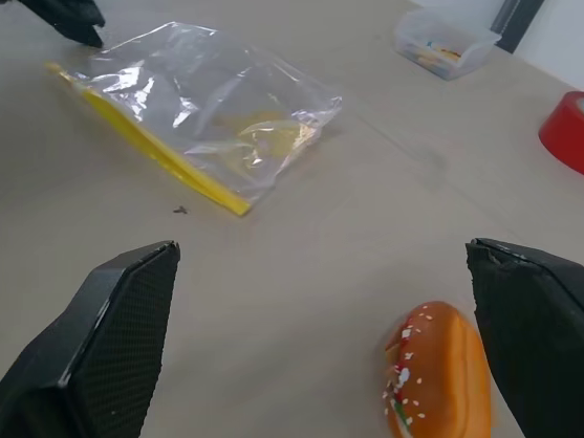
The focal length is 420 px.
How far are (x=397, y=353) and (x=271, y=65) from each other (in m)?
0.313

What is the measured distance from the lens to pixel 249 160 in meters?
0.303

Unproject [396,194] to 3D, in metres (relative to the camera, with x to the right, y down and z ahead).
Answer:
(0.080, -0.019, 0.319)

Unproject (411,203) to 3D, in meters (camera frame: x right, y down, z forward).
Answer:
(0.091, -0.012, 0.315)

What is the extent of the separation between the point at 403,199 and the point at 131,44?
11.31 inches

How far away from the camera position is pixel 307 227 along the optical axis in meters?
0.271

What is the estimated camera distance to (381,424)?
0.635 feet

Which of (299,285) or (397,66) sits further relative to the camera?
(397,66)

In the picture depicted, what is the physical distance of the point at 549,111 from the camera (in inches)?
19.72

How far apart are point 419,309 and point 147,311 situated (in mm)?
167

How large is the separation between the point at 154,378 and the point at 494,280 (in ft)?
0.237

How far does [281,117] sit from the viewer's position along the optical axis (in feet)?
1.147

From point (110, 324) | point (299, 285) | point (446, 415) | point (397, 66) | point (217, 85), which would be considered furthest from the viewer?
point (397, 66)

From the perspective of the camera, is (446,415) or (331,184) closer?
(446,415)

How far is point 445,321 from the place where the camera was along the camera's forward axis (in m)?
0.200

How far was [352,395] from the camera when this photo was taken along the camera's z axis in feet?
0.657

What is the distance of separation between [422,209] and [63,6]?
0.332 metres

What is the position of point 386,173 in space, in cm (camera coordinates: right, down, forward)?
(7.6, -3.7, 33.4)

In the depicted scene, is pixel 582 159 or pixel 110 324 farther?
pixel 582 159

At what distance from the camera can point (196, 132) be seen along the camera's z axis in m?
0.309

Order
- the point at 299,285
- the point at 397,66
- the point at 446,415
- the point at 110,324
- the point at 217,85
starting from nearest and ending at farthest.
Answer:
the point at 110,324 → the point at 446,415 → the point at 299,285 → the point at 217,85 → the point at 397,66

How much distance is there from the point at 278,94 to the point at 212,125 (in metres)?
0.084

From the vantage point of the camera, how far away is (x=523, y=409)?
7.5cm
